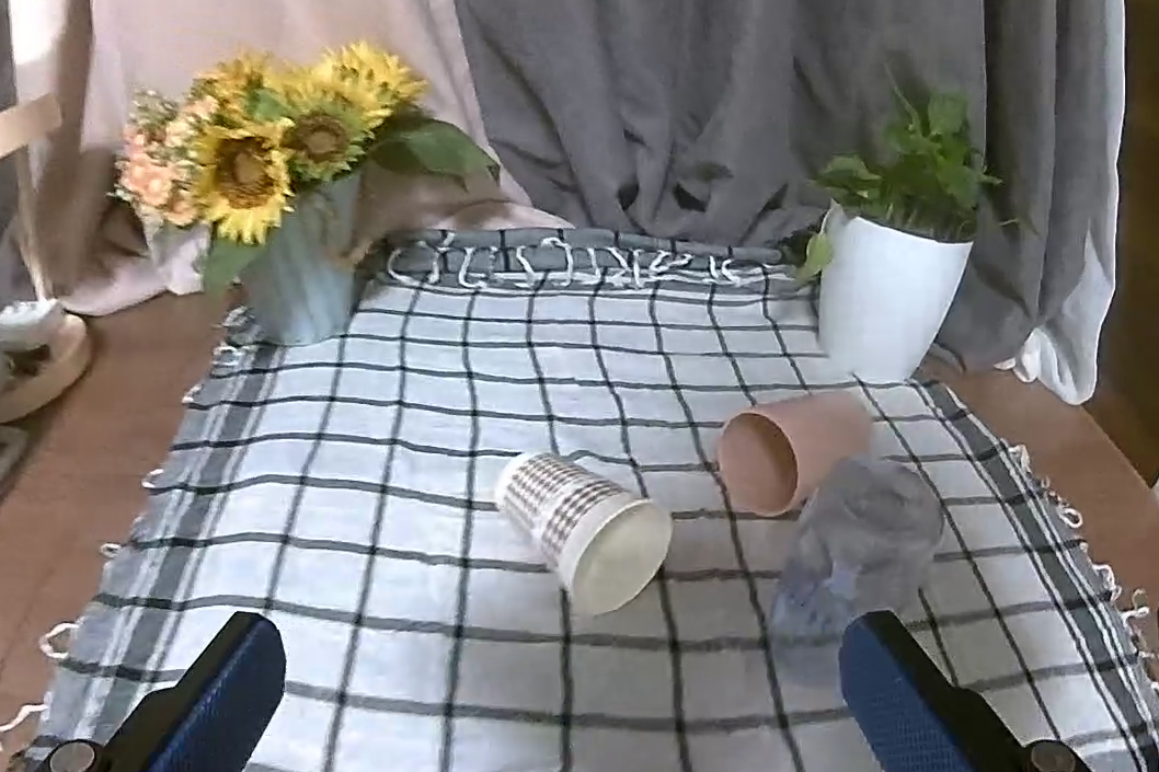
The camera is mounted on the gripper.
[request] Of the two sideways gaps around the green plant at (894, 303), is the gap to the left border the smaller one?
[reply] No.
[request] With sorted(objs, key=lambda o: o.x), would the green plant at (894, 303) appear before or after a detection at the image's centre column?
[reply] After.
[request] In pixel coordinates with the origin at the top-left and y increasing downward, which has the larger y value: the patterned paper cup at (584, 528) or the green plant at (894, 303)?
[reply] The patterned paper cup.
